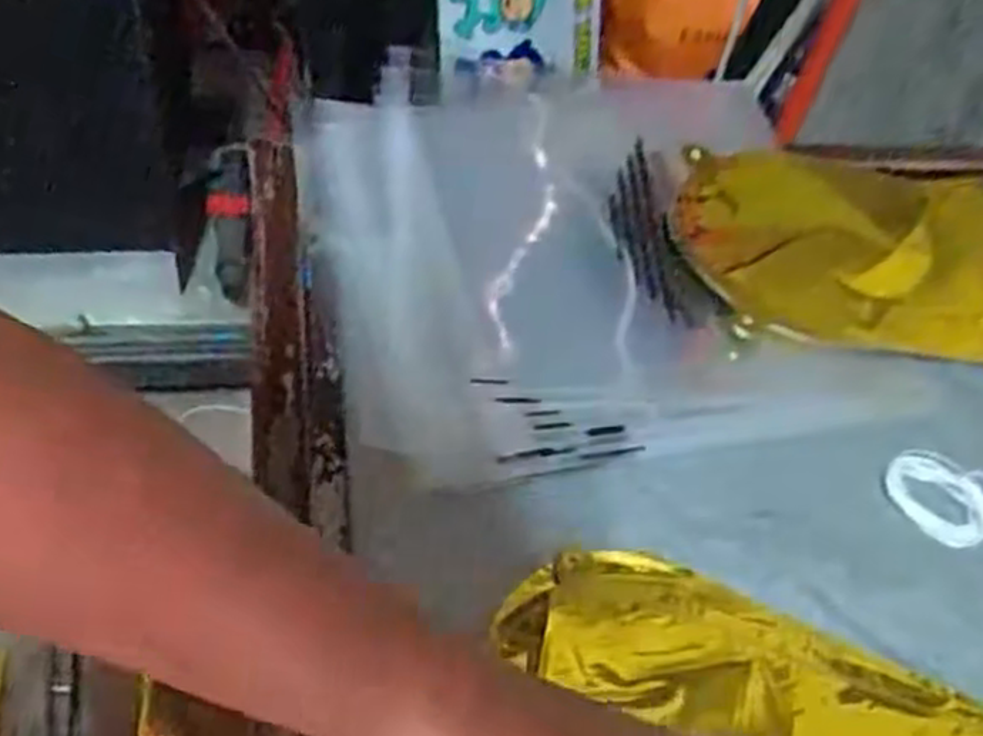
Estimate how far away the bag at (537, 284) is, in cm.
47.3
